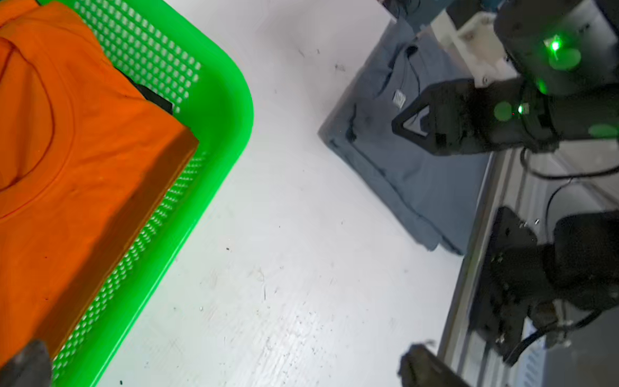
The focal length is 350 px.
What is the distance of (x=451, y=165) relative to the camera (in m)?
0.559

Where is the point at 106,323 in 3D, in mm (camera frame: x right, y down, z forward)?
(-121, 73, 197)

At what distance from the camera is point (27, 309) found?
0.218m

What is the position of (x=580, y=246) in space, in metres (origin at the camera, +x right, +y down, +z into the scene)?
(0.278, 0.049, 0.459)

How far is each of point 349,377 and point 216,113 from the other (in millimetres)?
275

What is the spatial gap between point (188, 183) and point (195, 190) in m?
0.037

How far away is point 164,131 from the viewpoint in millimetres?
307

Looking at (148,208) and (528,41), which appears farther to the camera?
(148,208)

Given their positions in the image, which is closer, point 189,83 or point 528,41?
point 528,41

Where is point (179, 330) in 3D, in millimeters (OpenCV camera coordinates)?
(-114, 111, 303)

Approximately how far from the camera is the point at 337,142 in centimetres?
45.6

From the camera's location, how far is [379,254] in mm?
451

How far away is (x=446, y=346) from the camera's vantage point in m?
0.466

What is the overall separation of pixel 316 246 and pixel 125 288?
0.229 metres

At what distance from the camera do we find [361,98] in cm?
50.5

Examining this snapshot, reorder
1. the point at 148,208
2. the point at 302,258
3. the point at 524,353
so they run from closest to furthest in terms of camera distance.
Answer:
the point at 148,208, the point at 302,258, the point at 524,353

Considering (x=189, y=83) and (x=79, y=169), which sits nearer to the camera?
(x=79, y=169)

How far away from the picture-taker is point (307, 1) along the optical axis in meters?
0.510

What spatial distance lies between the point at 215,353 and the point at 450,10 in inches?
23.40

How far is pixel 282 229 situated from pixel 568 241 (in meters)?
0.317

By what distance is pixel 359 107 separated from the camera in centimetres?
49.7

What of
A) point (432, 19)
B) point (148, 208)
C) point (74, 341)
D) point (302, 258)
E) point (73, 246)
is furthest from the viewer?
point (432, 19)

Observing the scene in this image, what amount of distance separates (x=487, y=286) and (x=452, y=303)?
0.056m
